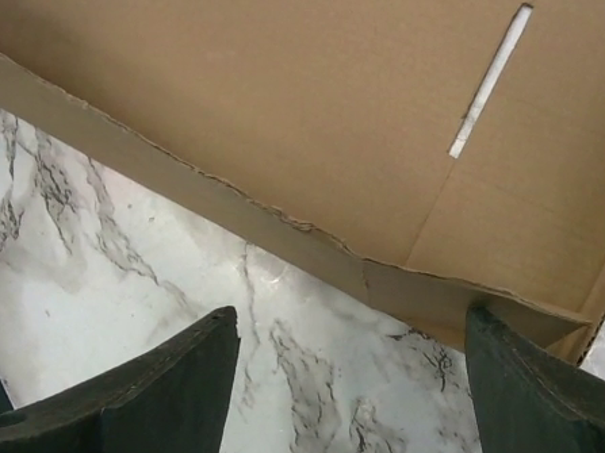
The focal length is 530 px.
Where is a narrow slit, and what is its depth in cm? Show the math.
Location: (517, 26)
Edge pixels: (452, 155), (528, 4)
Size in pixels = √((528 - 452)² + (155 - 4)²) = 169 px
Real size ≈ 6.0 cm
Depth = focal length × real size / size in pixels = 530 × 6.0 / 169 = 18.8 cm
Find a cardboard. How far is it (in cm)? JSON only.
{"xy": [279, 76], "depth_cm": 20.0}
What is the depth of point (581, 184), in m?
0.178
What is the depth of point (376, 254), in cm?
18.8
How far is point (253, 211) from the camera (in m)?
0.175
